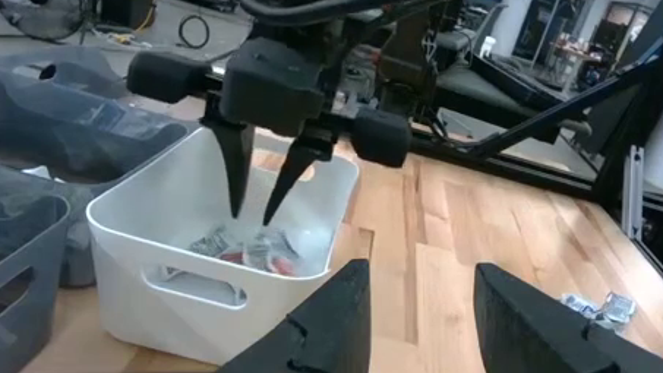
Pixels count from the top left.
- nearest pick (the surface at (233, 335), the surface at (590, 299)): surface at (233, 335)
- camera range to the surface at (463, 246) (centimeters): 53.9
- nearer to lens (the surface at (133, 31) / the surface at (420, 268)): surface at (420, 268)
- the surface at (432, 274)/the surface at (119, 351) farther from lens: surface at (432, 274)
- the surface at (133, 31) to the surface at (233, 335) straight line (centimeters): 386.8
